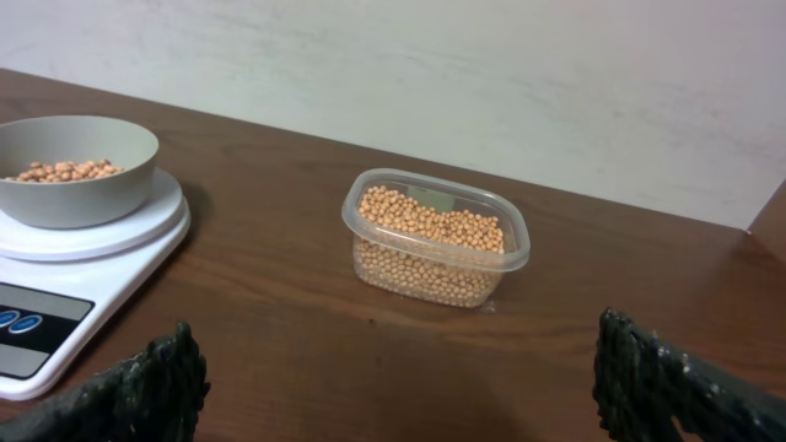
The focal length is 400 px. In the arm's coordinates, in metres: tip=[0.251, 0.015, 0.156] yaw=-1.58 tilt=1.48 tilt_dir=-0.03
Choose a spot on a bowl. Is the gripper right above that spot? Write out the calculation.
Bowl: at (71, 204)
Going straight down, the gripper lands: below the image
Gap right in the image ≈ -0.207 m
Gap up in the image ≈ 0.175 m
Image right, in the arm's axes = (cos(yaw), sin(yaw)) = (cos(-1.58), sin(-1.58)) = (-0.009, -1.000)
Image up, in the arm's axes = (-sin(yaw), cos(yaw)) = (1.000, -0.009)
Move = gap right · image right + gap up · image up = -0.207 · (-0.009, -1.000) + 0.175 · (1.000, -0.009) = (0.177, 0.205) m
Goal = tip + move = (0.251, 0.015) + (0.177, 0.205) = (0.428, 0.220) m
Length of the move = √(0.177² + 0.205²) = 0.271 m
Lined up (within 0.02 m)? 0.271 ≥ 0.02, so no
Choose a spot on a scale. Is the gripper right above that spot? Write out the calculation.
Scale: at (75, 270)
Going straight down, the gripper lands: below the image
Gap right in the image ≈ -0.202 m
Gap up in the image ≈ 0.159 m
Image right, in the arm's axes = (cos(yaw), sin(yaw)) = (cos(-1.58), sin(-1.58)) = (-0.009, -1.000)
Image up, in the arm's axes = (-sin(yaw), cos(yaw)) = (1.000, -0.009)
Move = gap right · image right + gap up · image up = -0.202 · (-0.009, -1.000) + 0.159 · (1.000, -0.009) = (0.161, 0.201) m
Goal = tip + move = (0.251, 0.015) + (0.161, 0.201) = (0.412, 0.216) m
Length of the move = √(0.161² + 0.201²) = 0.258 m
Lined up (within 0.02 m)? 0.258 ≥ 0.02, so no
